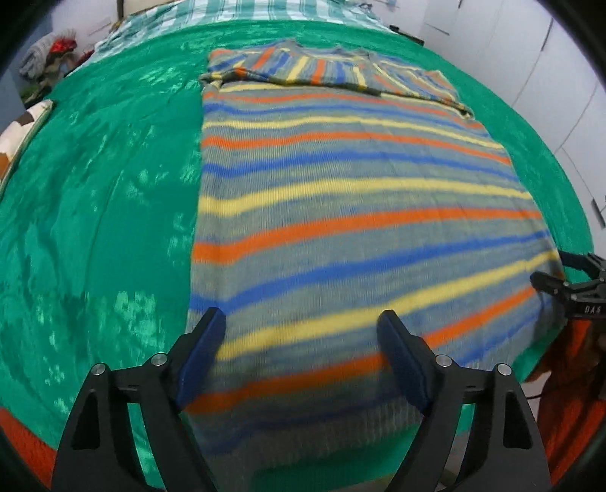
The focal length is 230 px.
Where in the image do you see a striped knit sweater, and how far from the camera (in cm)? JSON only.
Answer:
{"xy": [341, 197], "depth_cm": 13.5}

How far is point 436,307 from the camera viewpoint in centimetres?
11.0

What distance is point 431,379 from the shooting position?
62 millimetres

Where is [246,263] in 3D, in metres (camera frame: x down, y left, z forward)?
(0.007, 0.026, 0.112)

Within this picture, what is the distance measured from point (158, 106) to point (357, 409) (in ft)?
0.980

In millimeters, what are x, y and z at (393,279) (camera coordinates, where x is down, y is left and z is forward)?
(16, -49, 115)

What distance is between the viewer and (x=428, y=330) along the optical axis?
105mm

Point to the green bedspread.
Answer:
(99, 181)

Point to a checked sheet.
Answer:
(246, 9)

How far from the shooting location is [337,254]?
118 mm

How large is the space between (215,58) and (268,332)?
0.362 meters

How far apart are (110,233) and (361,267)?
14.9 cm

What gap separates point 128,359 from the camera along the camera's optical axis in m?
0.081

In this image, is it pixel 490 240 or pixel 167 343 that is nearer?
pixel 167 343

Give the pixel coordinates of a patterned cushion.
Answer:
(22, 128)

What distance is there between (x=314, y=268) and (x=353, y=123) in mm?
139

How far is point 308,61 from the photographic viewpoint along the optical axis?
0.246 m

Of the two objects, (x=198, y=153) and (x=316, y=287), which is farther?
(x=198, y=153)

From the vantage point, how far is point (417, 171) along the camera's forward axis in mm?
155

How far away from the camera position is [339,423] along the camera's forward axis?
0.088 meters

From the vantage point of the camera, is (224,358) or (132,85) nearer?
(224,358)
